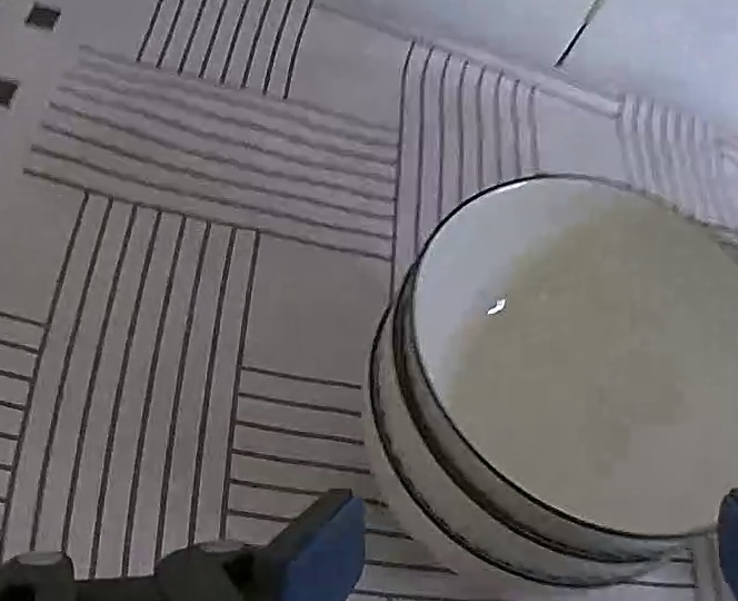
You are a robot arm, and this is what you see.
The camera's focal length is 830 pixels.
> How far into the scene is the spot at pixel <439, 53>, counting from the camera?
about 420mm
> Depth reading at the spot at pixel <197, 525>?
about 242mm
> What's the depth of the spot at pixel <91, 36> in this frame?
about 344mm
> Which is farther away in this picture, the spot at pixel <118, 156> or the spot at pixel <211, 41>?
the spot at pixel <211, 41>
